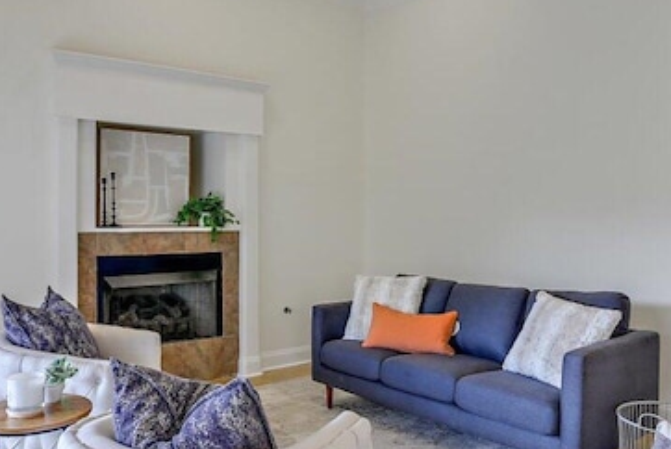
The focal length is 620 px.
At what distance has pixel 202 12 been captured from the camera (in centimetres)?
494

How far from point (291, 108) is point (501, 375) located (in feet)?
10.2

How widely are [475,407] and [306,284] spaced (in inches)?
103

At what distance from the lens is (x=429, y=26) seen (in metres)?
5.31

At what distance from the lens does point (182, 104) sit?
4.73 metres

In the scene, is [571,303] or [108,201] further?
[108,201]

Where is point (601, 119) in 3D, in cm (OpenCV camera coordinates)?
(178, -70, 412)

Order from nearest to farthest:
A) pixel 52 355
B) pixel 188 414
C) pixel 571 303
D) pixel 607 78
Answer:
1. pixel 188 414
2. pixel 52 355
3. pixel 571 303
4. pixel 607 78

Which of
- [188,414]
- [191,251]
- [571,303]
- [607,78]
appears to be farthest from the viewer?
[191,251]

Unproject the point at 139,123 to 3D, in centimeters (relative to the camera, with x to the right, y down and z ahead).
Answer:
(-142, -74, 454)

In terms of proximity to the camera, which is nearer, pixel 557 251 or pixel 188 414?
pixel 188 414

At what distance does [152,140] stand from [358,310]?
6.93 ft

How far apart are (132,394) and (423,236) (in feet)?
12.6

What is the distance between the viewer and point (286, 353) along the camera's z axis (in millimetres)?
5466

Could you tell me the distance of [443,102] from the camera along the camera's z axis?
5.18 metres

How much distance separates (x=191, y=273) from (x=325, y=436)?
11.6 ft

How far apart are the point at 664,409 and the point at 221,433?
248cm

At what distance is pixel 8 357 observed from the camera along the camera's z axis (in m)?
2.79

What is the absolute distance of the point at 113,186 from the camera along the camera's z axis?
467cm

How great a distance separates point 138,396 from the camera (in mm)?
1784

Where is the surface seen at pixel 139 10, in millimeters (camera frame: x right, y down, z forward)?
(-1448, -1588, 4622)

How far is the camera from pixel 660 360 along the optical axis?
377 cm

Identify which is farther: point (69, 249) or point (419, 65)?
point (419, 65)
